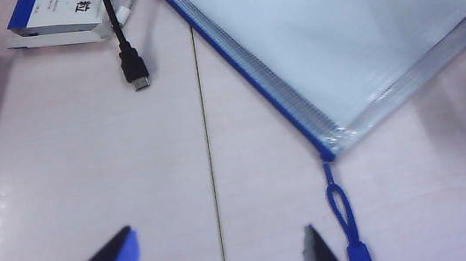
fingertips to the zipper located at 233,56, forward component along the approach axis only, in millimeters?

270

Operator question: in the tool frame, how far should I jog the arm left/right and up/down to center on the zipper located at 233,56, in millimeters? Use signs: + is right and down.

-15, 81

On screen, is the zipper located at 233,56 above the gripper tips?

yes

